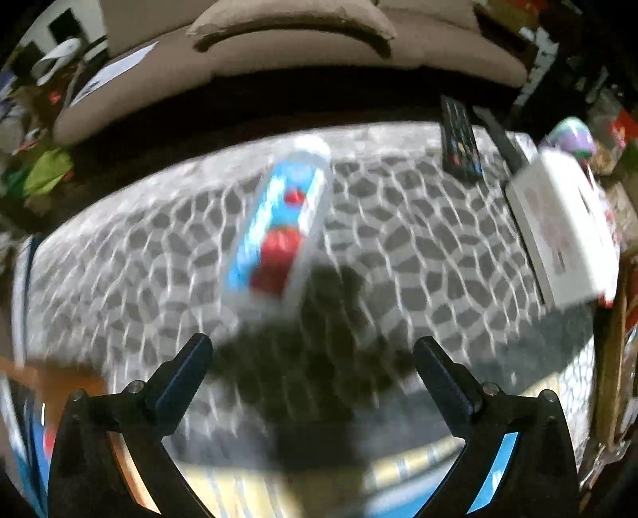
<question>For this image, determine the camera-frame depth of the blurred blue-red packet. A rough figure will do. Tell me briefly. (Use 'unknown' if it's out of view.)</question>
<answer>Depth: 0.18 metres.</answer>
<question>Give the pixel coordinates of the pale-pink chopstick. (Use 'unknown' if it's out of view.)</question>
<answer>unknown</answer>
